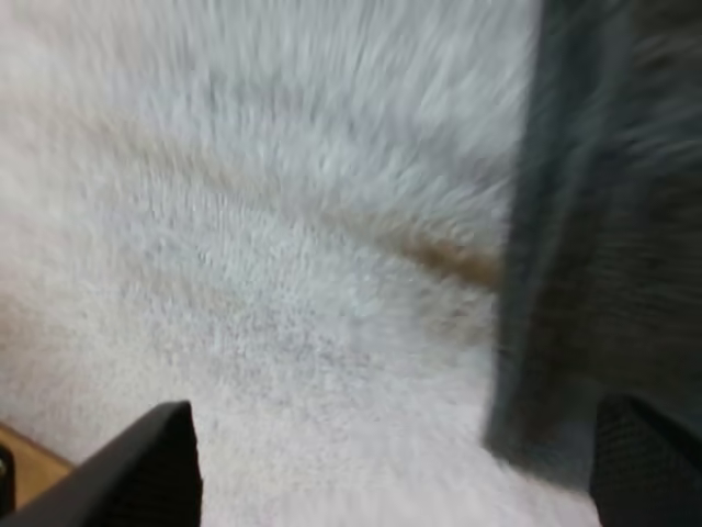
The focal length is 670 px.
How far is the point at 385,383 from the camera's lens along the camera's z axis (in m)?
0.212

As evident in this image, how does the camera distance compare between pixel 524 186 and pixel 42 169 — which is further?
pixel 42 169

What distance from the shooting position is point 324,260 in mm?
213

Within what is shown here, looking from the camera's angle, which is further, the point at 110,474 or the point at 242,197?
the point at 242,197

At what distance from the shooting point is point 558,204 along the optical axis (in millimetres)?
171

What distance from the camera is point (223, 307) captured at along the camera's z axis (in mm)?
238

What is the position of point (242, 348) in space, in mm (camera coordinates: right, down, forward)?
(-41, 27, 238)

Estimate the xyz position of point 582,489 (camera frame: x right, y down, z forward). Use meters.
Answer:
(0.062, 0.060, 0.187)

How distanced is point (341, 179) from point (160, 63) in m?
0.078

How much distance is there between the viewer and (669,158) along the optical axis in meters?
0.156

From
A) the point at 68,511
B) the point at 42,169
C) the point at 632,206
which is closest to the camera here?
the point at 68,511

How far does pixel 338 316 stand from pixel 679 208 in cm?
10.4

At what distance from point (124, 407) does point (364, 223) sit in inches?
5.56

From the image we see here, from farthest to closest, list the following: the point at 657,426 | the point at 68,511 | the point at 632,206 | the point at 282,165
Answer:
the point at 282,165, the point at 632,206, the point at 657,426, the point at 68,511

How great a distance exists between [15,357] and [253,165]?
166mm

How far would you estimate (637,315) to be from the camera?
170 mm

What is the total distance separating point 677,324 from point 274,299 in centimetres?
12.3

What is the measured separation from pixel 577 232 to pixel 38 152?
0.210 m

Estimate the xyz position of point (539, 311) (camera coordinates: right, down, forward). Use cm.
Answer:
(4.9, 1.0, 18.2)

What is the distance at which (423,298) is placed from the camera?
19.9 cm

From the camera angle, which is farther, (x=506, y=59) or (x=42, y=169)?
(x=42, y=169)

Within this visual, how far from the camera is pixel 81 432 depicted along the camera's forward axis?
29.3 cm

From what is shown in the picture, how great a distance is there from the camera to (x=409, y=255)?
0.651ft
